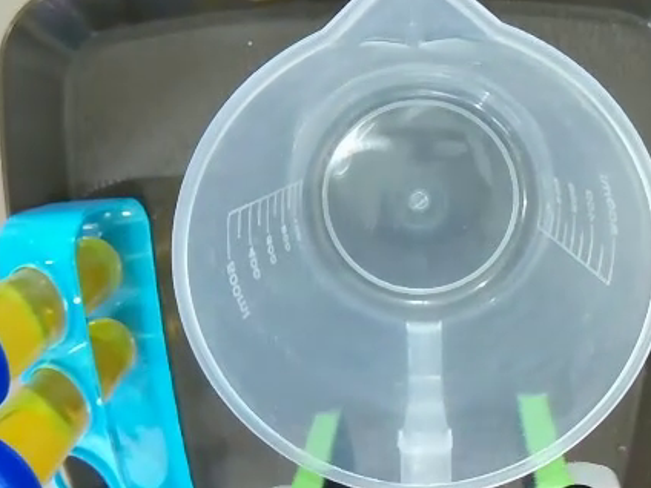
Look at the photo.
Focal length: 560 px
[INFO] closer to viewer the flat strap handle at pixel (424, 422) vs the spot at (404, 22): the spot at (404, 22)
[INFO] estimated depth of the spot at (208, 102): 21.6 cm
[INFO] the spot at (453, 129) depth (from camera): 18.9 cm
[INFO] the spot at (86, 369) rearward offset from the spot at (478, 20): 9.6 cm
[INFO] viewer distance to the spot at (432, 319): 19.2 cm
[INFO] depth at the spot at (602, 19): 18.4 cm
